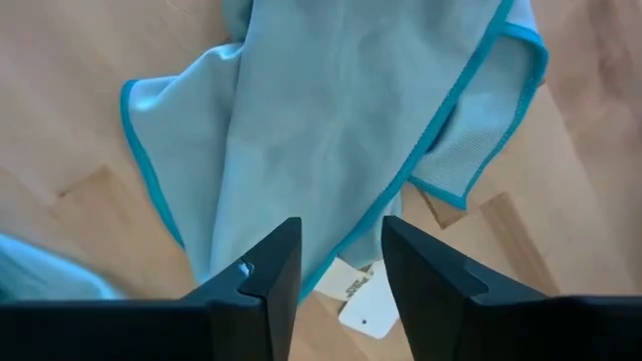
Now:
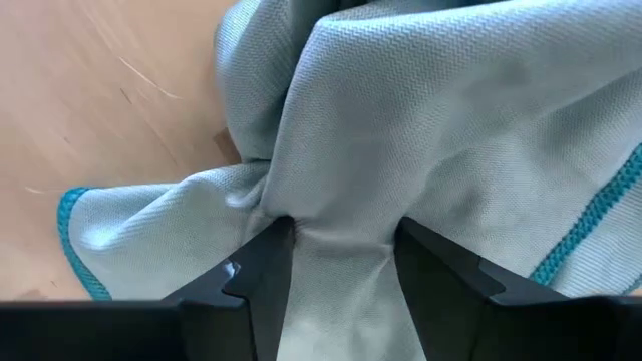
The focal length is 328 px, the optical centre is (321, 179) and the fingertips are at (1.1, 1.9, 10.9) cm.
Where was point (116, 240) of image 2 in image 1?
[158, 101]
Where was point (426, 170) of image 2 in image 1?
[353, 44]
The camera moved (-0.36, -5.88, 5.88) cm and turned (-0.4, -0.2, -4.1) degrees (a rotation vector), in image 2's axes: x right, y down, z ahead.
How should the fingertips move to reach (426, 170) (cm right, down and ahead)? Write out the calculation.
In image 1: (353, 44)
Lens distortion: small
Without the rotation = (353, 44) rotated by (0.4, 0.2, 4.1) degrees = (364, 44)
Shift in y = 44 − 170 = -126 px
Pixels from centre = 44 − 179 = -135 px
Depth = (focal length × move down − pixels from centre × move ahead) / shift = (328 × (-5.88) − (-135) × 5.88) / (-126) = (-1928.64 − (-793.8)) / (-126) = -1134.84 / (-126) = 9.0 cm
Right of the camera = (x − centre x) × depth / focal length = (426 − 321) × 9.0 / 328 = 2.9 cm
Down from the camera = (y − centre y) × depth / focal length = (170 − 179) × 9.0 / 328 = -0.2 cm
Offset = (right, down, depth) − fingertips = (2.9, -0.2, 9.0) − (1.1, 1.9, 10.9) = (1.8, -2.1, -1.9) cm
Is that point where the fingertips would close? no
